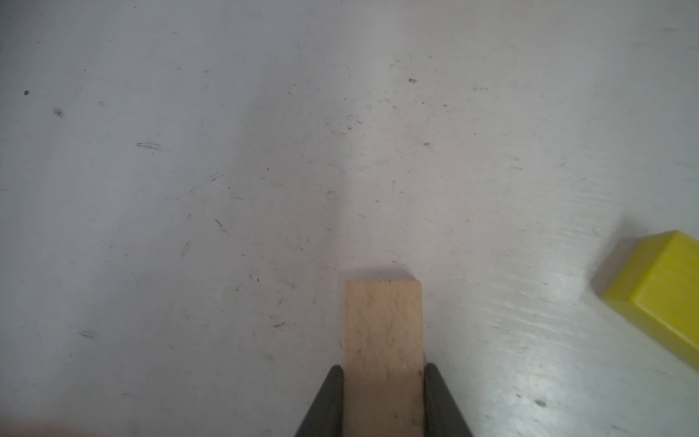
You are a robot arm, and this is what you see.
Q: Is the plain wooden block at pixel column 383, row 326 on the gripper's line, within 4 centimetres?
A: Yes
